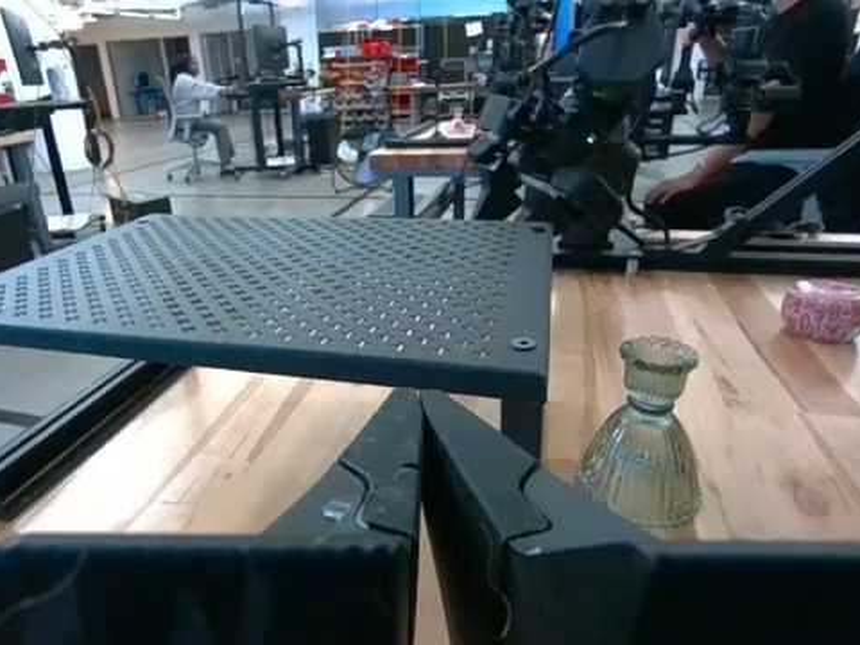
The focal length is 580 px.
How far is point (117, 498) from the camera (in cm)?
35.9
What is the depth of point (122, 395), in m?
0.461
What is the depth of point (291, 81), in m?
4.029
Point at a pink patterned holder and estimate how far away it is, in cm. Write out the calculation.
Location: (826, 307)
Opposite edges: (821, 340), (832, 282)
Size in the image = sqrt((832 - 821)**2 + (340 - 282)**2) = 59 px
True size ~ 5.2 cm
Depth = focal length * true size / size in the image = 580 * 5.2 / 59 = 51.1 cm
